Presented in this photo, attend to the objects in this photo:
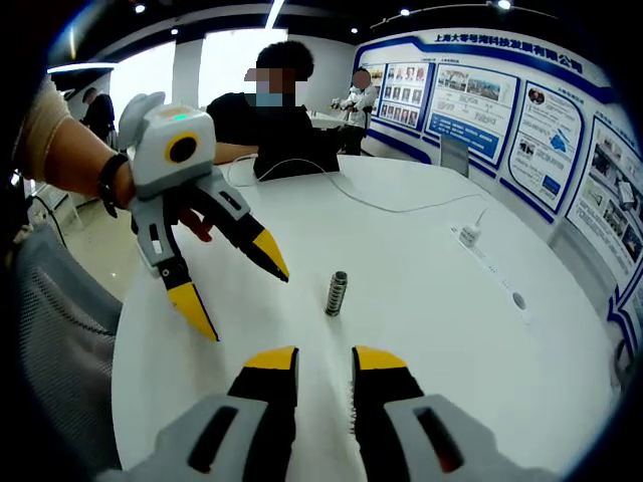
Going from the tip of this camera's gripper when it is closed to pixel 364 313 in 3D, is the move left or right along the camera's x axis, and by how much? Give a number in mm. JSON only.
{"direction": "right", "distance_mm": 39}

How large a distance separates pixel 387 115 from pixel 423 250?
335.9 cm

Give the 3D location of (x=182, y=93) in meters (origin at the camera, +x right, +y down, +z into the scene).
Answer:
(-2.745, -2.971, 2.524)

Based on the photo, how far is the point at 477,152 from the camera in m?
1.593

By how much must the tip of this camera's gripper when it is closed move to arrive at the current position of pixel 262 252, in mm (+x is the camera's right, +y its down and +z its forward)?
(-57, -58, 50)

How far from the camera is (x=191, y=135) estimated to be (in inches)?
4.37

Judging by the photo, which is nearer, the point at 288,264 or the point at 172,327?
the point at 172,327

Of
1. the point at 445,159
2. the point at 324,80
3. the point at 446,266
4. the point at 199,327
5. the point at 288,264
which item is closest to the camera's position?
the point at 199,327

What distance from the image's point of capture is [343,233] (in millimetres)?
334

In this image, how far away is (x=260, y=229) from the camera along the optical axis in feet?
0.589

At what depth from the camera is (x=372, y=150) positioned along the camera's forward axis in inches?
133.70

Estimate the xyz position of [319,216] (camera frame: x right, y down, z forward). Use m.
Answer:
(-0.009, -0.056, 0.366)

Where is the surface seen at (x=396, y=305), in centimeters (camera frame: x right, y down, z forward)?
(8.4, 6.8, 23.5)

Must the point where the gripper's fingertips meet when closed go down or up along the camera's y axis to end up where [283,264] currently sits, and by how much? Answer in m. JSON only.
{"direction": "up", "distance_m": 0.047}

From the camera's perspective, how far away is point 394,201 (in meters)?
0.457

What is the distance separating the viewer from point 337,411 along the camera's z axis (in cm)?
13.9

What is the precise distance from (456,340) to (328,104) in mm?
4562

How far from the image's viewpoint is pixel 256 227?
179mm

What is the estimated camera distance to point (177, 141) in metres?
0.104

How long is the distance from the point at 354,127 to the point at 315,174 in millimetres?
2030

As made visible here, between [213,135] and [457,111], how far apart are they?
2.608 metres

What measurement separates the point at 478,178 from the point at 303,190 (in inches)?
83.80

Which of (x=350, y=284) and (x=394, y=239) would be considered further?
(x=394, y=239)

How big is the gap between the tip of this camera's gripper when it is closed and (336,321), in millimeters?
88

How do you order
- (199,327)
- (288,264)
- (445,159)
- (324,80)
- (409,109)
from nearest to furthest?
(199,327)
(288,264)
(445,159)
(409,109)
(324,80)

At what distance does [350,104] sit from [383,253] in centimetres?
229.0

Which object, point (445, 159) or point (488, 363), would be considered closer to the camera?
point (488, 363)
